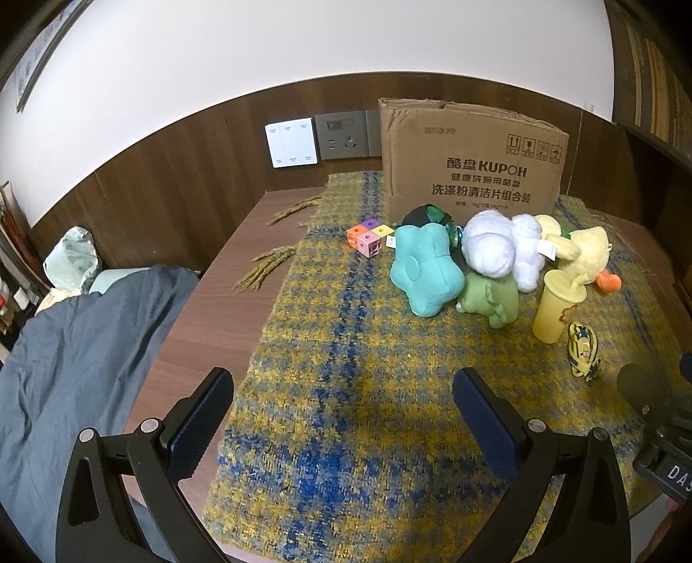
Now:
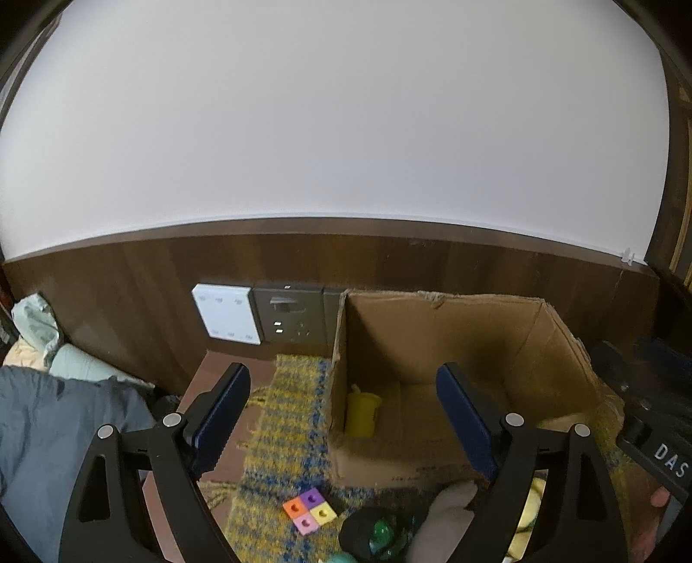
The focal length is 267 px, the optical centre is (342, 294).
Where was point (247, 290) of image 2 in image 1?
[309, 118]
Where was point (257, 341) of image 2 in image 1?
[315, 160]
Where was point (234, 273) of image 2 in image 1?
[299, 109]
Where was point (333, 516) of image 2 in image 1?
[391, 230]
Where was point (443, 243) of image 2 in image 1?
[437, 75]
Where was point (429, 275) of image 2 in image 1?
[433, 96]
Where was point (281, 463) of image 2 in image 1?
[340, 220]
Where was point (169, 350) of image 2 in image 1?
[226, 207]
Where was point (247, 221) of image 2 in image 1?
[309, 78]
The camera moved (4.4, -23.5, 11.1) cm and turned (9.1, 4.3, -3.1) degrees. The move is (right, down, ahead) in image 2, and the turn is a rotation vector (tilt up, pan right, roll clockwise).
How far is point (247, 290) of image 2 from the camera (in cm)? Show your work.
Match in image 1: (309, 118)
Lens distortion: too large to triangulate
Depth by eye ≈ 30.6 cm
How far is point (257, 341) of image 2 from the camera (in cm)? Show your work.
Match in image 1: (315, 160)
Lens distortion: too large to triangulate
Depth by eye ≈ 35.0 cm
